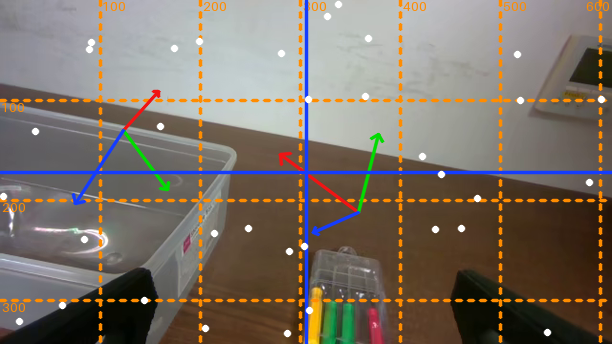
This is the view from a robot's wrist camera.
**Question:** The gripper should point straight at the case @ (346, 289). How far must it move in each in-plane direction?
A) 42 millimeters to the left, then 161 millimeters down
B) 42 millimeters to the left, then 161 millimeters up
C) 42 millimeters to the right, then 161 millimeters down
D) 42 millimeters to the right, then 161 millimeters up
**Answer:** C)

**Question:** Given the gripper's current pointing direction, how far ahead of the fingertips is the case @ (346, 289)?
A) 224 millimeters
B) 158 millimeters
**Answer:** B)

